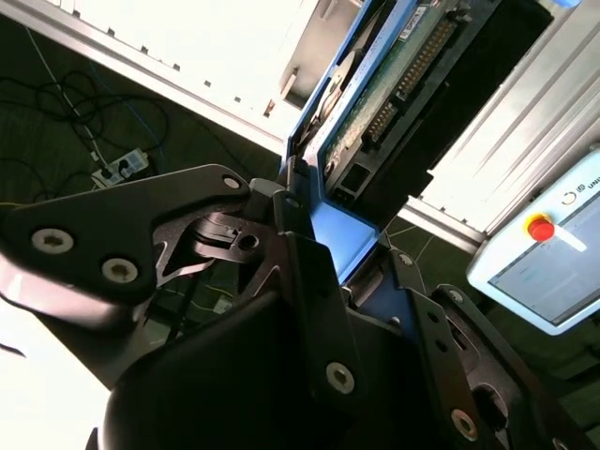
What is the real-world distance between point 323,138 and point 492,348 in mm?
104

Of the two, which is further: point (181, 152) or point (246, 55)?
point (181, 152)

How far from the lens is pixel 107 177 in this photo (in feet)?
4.669

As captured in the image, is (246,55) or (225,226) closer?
(225,226)

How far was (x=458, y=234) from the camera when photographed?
54.9cm

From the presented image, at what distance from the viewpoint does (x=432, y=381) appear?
0.077 m

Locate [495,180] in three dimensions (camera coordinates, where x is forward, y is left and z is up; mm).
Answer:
(504, -269, 58)

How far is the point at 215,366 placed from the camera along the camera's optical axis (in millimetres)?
64

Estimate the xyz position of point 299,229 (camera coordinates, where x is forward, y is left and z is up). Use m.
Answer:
(0.105, 0.000, -0.002)

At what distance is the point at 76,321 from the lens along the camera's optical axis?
6.6 cm

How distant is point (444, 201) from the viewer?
1.713ft

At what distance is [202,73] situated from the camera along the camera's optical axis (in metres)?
0.444

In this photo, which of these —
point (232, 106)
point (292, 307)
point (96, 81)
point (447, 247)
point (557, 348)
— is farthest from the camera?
point (557, 348)

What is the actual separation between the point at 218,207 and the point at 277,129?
1.290ft

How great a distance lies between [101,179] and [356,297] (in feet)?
5.014

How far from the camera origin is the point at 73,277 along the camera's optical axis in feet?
0.207

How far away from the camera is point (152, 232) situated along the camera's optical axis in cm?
8.1

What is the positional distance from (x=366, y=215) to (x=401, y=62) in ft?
0.170

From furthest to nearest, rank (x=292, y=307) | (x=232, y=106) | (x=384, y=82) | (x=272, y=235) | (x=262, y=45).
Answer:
(x=232, y=106) → (x=262, y=45) → (x=384, y=82) → (x=272, y=235) → (x=292, y=307)

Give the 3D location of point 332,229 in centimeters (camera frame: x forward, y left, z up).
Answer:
(13.0, -1.2, -0.2)

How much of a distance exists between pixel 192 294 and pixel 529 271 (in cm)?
140.2

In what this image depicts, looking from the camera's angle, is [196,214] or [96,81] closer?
[196,214]
